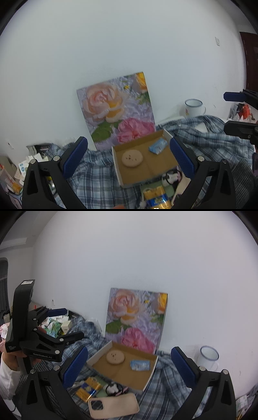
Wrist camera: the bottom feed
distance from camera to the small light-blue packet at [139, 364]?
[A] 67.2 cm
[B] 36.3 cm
B

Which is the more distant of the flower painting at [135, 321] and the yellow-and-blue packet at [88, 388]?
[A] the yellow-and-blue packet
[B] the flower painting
B

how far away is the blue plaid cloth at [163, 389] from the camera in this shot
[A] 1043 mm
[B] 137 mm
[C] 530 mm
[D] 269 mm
D

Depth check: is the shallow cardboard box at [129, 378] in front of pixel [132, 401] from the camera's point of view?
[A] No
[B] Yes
A

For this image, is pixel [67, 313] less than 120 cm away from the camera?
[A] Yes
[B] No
A

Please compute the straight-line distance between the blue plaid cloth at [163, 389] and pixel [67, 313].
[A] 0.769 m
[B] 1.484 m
A

